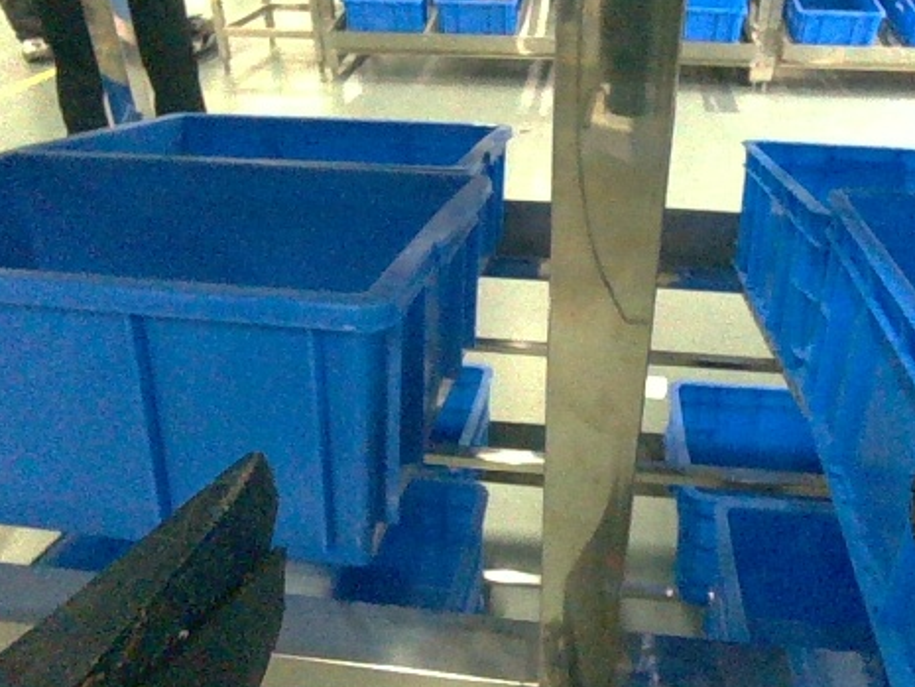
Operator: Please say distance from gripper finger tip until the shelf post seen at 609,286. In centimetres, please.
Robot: 19.2 cm.
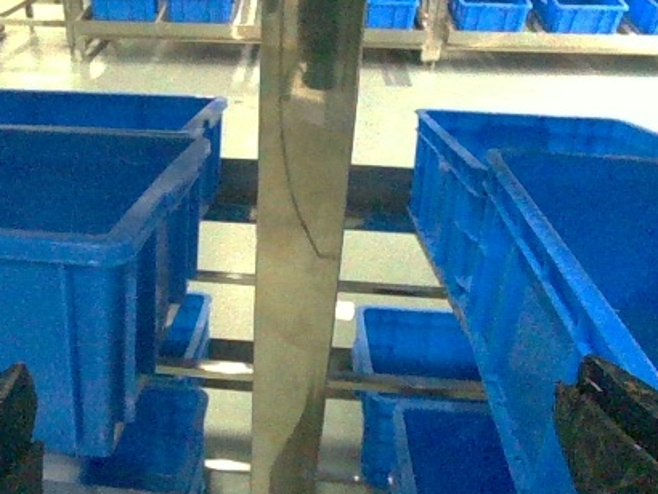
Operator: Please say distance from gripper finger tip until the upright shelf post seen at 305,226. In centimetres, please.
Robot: 19.0 cm.
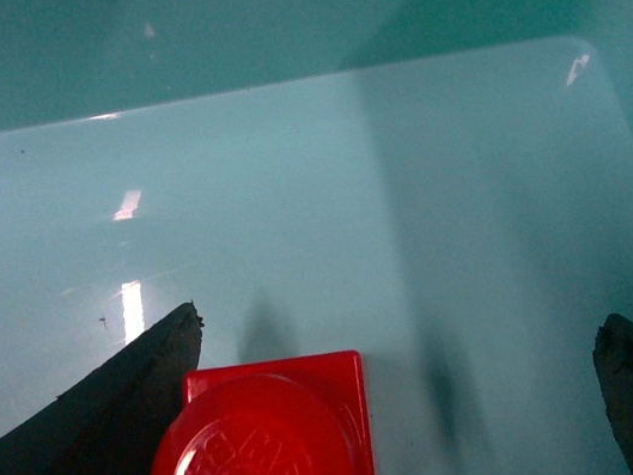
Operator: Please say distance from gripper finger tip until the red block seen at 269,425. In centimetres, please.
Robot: 4.2 cm.
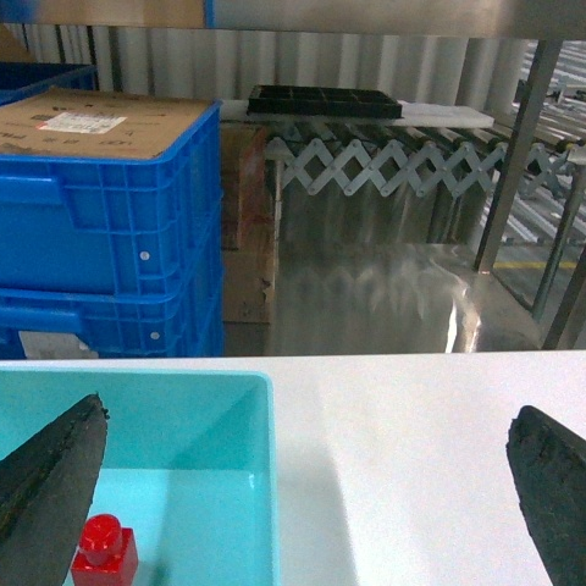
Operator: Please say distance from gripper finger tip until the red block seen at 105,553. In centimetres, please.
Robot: 25.0 cm.
